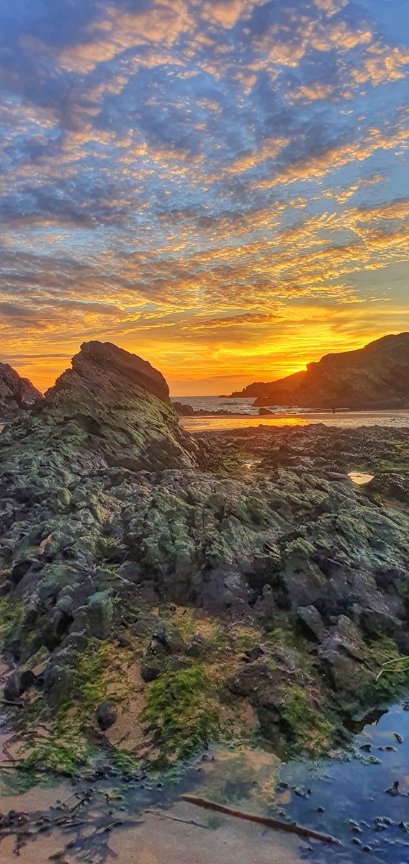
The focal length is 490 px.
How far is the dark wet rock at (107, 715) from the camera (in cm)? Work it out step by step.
Edges: (104, 703), (104, 731)
Actual size ~ 33.5 cm
Apparent size = 731 - 703 = 28 px
Distance from the camera = focal length * actual size / apparent size = 490 * 33.5 / 28 = 586.2 cm
